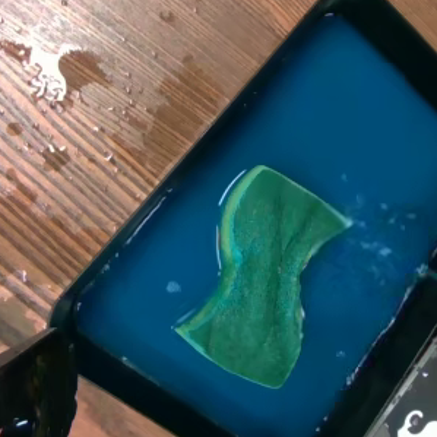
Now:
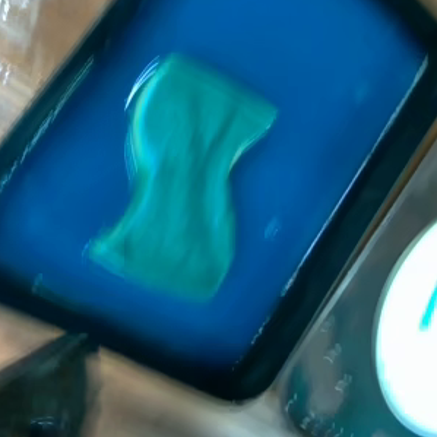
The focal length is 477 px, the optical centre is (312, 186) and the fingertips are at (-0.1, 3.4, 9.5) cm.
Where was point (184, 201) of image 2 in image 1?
[262, 294]
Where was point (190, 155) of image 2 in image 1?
[271, 251]
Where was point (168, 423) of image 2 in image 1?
out of view
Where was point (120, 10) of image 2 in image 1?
[223, 121]
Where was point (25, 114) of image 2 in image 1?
[139, 208]
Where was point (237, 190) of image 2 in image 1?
[309, 287]
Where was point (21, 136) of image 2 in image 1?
[130, 227]
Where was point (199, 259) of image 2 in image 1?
[271, 350]
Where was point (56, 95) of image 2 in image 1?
[162, 192]
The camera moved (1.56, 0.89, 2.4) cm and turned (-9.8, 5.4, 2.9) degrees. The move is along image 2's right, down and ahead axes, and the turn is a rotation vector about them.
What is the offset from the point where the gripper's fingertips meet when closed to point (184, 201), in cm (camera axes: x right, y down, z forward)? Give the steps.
Same point in image 1: (262, 294)
Lens distortion: small
With the camera's turn undone = (262, 294) rotated by (9.8, -5.4, -2.9) degrees = (221, 215)
Disparity in x = 221 - 184 = 37 px
Pixels from centre = 221 - 312 = -91 px
Depth = (focal length · move right - pixels from centre · move ahead) / disparity = (477 · 1.56 - (-91) · 2.4) / 37 = (744.12 - (-218.4)) / 37 = 962.52 / 37 = 26.0 cm
Right of the camera = (x - centre x) · depth / focal length = (184 - 312) · 26.0 / 477 = -7.0 cm
Down from the camera = (y - centre y) · depth / focal length = (201 - 186) · 26.0 / 477 = 0.8 cm
From the fingertips = (right, down, depth) - fingertips = (-7.0, 0.8, 26.0) - (-0.1, 3.4, 9.5) = (-6.9, -2.6, 16.5) cm
Is that point where the fingertips would close? no
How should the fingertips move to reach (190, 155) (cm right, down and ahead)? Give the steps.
Same point in image 1: (271, 251)
Lens distortion: small
With the camera's turn undone = (271, 251) rotated by (9.8, -5.4, -2.9) degrees = (227, 172)
Disparity in x = 227 - 190 = 37 px
Pixels from centre = 227 - 312 = -85 px
Depth = (focal length · move right - pixels from centre · move ahead) / disparity = (477 · 1.56 - (-85) · 2.4) / 37 = (744.12 - (-204)) / 37 = 948.12 / 37 = 25.6 cm
Right of the camera = (x - centre x) · depth / focal length = (190 - 312) · 25.6 / 477 = -6.5 cm
Down from the camera = (y - centre y) · depth / focal length = (155 - 186) · 25.6 / 477 = -1.7 cm
From the fingertips = (right, down, depth) - fingertips = (-6.5, -1.7, 25.6) - (-0.1, 3.4, 9.5) = (-6.4, -5.1, 16.1) cm
Is that point where the fingertips would close? no
